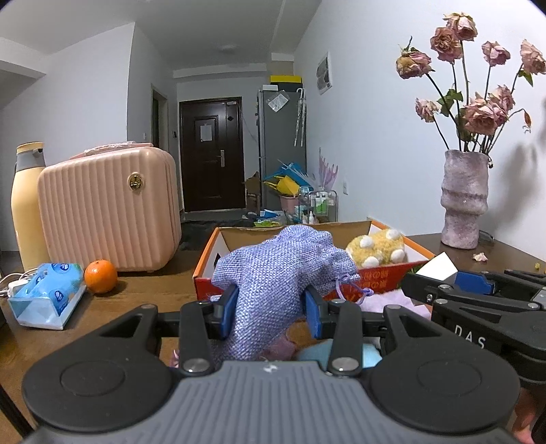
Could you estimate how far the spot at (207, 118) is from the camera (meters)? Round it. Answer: 4.34 m from the camera.
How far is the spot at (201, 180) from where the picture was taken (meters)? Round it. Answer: 4.65 m from the camera.
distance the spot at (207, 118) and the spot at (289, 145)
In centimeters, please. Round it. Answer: ~224 cm
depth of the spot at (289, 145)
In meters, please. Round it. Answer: Estimated at 2.94 m.
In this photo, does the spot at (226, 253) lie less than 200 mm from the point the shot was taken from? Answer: nope
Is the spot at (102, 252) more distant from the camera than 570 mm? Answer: nope
